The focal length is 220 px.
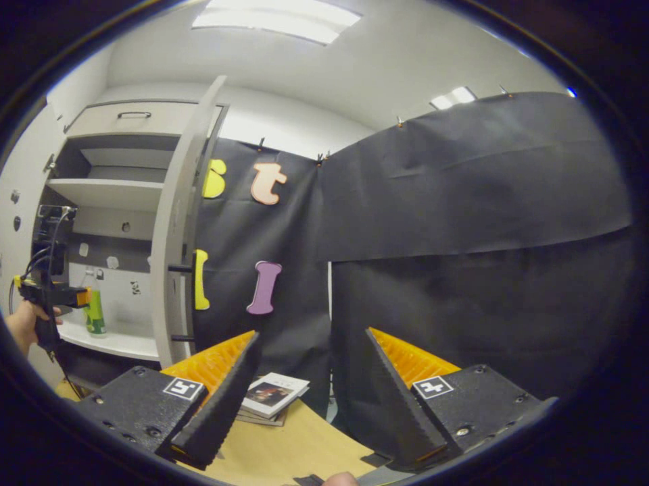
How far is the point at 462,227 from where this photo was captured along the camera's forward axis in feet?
1.933

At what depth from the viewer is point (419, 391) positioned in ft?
0.204

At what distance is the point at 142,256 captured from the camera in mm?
501

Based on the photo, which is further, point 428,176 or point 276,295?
point 276,295

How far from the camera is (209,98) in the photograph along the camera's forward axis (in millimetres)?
212

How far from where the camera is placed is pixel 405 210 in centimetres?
77.3

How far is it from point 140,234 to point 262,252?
1.943ft

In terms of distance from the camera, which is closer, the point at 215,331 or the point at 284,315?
the point at 215,331

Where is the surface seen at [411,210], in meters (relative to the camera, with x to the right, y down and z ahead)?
(0.326, -0.139, 0.753)

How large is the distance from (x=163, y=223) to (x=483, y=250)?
74.4cm

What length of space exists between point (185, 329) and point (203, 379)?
38.6 centimetres

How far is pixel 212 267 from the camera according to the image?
87.7 cm

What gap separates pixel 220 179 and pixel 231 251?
0.419 m

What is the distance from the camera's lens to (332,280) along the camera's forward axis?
42.57 inches

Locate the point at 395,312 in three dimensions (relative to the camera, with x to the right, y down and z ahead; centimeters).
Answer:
(27.1, 29.3, 74.7)

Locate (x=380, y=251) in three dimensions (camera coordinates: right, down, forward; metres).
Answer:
(0.224, 0.037, 0.834)

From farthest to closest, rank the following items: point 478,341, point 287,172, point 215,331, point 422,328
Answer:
point 287,172 > point 215,331 > point 422,328 > point 478,341

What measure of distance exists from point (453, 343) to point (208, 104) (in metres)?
0.923

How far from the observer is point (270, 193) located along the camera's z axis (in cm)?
110.7

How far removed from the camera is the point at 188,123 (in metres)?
0.195

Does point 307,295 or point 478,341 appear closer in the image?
point 478,341

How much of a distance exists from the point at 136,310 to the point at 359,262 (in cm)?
89.3

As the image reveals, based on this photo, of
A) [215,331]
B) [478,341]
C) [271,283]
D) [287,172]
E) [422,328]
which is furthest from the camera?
[287,172]
